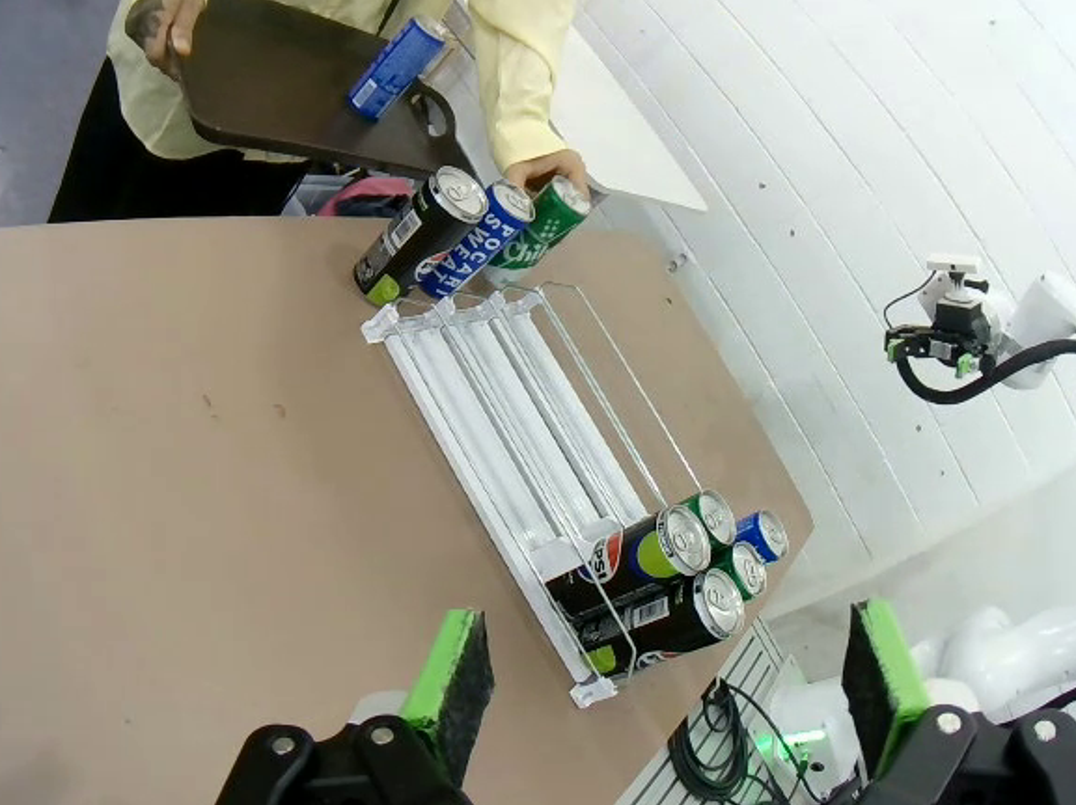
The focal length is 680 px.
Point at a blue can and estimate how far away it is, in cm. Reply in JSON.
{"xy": [508, 205], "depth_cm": 58.7}
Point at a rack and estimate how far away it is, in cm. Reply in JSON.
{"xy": [541, 476], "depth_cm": 63.3}
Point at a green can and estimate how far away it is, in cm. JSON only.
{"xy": [562, 207], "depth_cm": 64.0}
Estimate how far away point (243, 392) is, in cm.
45.3
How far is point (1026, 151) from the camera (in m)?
1.454
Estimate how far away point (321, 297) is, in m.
0.552
